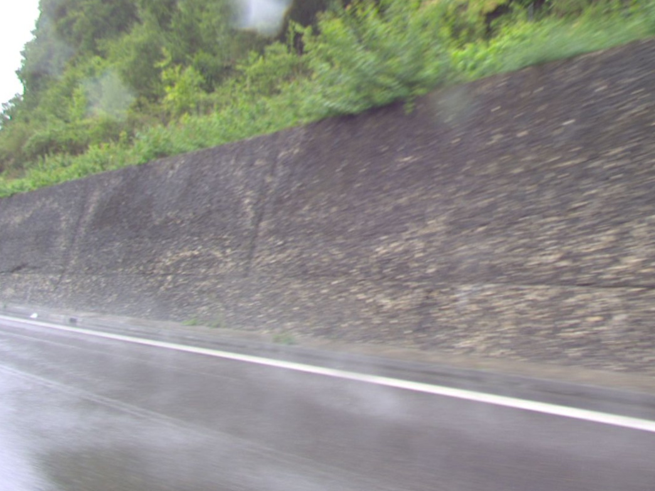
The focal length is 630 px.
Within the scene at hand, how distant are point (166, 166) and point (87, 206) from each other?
488 centimetres

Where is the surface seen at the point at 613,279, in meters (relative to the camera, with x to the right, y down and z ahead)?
(3.36, 0.39, 6.99)

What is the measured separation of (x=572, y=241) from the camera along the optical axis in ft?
24.9

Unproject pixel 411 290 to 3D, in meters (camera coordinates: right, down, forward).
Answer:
(1.26, 0.65, 9.27)

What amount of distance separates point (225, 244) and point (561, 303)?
8.06 m

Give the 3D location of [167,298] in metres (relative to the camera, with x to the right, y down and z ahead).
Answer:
(-3.61, 1.18, 14.91)

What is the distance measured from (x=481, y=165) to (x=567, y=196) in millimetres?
1578

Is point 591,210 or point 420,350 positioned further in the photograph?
point 420,350

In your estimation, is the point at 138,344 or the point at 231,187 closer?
the point at 138,344

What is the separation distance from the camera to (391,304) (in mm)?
9474

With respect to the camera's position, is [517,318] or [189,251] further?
[189,251]

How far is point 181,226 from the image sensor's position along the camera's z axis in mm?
15426

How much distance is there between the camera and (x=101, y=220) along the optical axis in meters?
19.2

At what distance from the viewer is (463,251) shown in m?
8.80

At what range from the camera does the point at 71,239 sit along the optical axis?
20990 millimetres

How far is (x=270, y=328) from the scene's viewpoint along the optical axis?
11592 millimetres

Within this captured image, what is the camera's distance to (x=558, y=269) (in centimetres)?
754

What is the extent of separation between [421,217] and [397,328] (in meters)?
1.70

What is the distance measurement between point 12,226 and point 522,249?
23.4m

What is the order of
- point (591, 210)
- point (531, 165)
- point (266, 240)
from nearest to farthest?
point (591, 210) → point (531, 165) → point (266, 240)

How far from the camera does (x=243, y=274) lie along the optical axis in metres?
12.9

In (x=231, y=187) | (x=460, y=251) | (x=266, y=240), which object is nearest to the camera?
(x=460, y=251)

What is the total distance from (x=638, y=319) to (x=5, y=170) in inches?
1694
